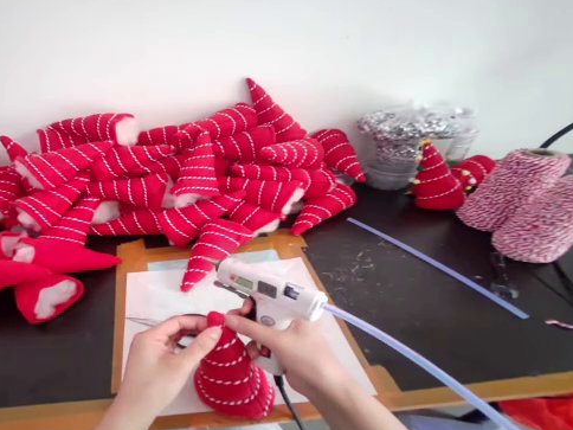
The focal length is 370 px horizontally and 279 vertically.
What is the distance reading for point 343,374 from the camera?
32.9 cm

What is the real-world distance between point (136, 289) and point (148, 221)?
162 millimetres

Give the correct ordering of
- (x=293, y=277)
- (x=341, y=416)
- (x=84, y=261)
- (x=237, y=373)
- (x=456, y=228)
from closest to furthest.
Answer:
(x=341, y=416)
(x=237, y=373)
(x=84, y=261)
(x=293, y=277)
(x=456, y=228)

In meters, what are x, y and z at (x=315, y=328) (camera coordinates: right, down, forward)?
(0.024, 0.141, 0.360)

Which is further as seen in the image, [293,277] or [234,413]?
[293,277]

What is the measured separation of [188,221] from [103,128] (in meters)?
0.254

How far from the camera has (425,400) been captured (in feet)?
1.443

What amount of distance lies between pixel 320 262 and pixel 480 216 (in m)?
0.298

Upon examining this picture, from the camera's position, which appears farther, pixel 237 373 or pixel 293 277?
pixel 293 277

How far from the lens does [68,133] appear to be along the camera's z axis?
1.962 ft

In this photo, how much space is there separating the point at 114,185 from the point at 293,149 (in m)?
0.311

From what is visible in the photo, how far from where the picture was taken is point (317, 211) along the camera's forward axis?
2.271 feet

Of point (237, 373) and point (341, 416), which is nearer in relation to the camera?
point (341, 416)

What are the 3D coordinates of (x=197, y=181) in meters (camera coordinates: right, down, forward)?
(-0.142, -0.072, 0.582)

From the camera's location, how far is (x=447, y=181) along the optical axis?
76.2 cm

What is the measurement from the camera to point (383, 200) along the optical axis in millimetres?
839

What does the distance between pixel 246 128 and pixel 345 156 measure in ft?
0.684

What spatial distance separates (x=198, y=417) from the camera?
1.199 feet

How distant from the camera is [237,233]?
58.8cm

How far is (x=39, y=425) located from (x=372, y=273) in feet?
1.651

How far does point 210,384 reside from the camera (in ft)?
1.195

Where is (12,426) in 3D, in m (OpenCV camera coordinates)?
(-0.281, 0.298, 0.323)

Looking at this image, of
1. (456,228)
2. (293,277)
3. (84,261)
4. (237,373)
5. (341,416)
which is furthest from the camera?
(456,228)
